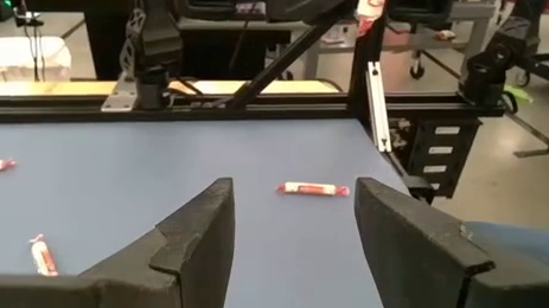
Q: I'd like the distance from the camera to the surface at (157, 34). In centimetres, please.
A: Relative to the camera, the surface at (157, 34) sits at a depth of 56.8 centimetres.
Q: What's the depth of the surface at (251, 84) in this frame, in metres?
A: From the lens, the surface at (251, 84) is about 0.657 metres away.
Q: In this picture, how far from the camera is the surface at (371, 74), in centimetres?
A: The estimated depth of the surface at (371, 74) from the camera is 63.7 centimetres.
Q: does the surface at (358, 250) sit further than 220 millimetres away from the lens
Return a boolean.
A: true
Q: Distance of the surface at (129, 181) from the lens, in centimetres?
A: The depth of the surface at (129, 181) is 50.2 centimetres.
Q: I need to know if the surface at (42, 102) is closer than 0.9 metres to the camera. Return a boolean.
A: true
